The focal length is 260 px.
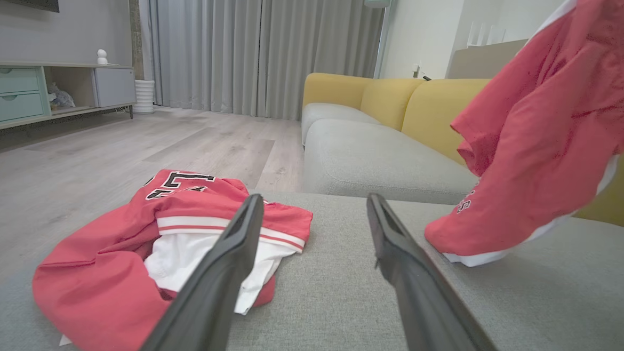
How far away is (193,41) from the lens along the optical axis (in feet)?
10.920

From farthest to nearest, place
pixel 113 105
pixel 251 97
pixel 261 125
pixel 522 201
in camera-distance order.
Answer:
1. pixel 251 97
2. pixel 261 125
3. pixel 113 105
4. pixel 522 201

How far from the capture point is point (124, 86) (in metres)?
2.359

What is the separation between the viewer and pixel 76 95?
2.061 meters

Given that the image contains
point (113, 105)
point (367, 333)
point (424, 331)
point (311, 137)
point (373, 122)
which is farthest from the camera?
point (113, 105)

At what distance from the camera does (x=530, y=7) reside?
142.9cm

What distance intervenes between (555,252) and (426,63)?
2.073 m

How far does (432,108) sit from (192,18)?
3.275 m

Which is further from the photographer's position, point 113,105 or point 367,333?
point 113,105

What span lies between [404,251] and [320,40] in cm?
376.2

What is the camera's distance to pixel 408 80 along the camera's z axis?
1.800m

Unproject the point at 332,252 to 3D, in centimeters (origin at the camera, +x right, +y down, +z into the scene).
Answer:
(2.4, 9.2, 30.9)

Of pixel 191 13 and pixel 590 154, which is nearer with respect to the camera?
pixel 590 154

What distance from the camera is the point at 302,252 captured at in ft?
0.995

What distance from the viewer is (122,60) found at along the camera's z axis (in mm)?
2793

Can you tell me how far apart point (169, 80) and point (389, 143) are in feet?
11.373

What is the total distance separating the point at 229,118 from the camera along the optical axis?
3.252m

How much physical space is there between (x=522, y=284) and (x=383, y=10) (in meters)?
3.811

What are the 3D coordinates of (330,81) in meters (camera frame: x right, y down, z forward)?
(0.203, -1.026, 2.872)

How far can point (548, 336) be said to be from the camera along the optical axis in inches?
8.88

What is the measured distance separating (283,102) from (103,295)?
3597 mm

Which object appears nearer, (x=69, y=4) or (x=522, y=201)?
(x=522, y=201)

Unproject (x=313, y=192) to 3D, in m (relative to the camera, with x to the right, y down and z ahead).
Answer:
(0.006, 0.050, 0.772)
